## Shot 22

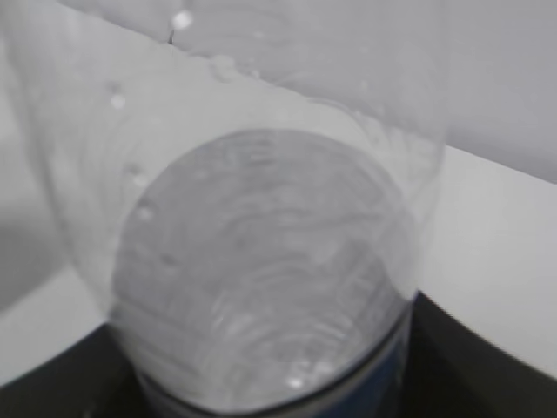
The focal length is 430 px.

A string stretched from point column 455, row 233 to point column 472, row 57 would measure 13.7 cm.
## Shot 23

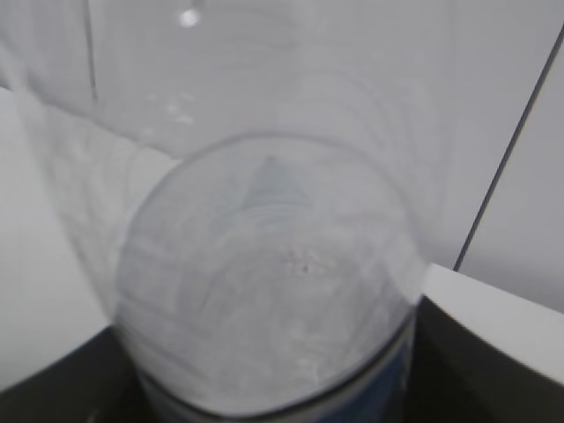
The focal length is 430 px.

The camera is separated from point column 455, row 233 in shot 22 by 26.0 cm.
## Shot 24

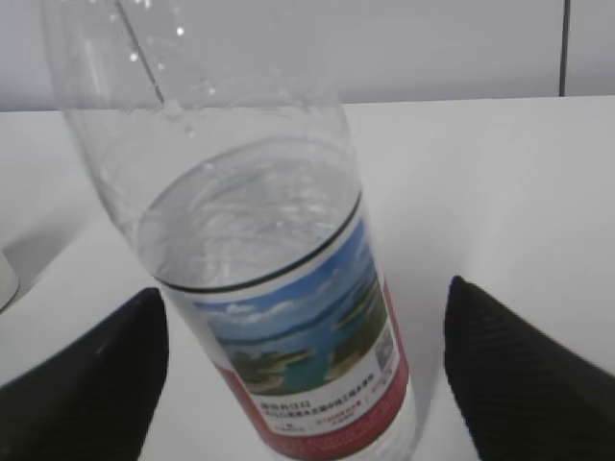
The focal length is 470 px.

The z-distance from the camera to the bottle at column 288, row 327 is 11.6 cm.
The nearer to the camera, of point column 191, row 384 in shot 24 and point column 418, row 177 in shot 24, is point column 191, row 384 in shot 24.
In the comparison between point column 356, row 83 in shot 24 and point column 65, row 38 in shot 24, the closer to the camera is point column 356, row 83 in shot 24.
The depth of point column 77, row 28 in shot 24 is 53.5 cm.
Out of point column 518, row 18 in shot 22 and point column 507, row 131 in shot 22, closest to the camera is point column 518, row 18 in shot 22.
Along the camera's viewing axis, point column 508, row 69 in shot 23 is 27.7 cm out.
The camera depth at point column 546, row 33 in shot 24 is 34.2 cm.
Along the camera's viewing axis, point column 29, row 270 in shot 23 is 30.0 cm out.
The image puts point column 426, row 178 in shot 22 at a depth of 30.1 cm.
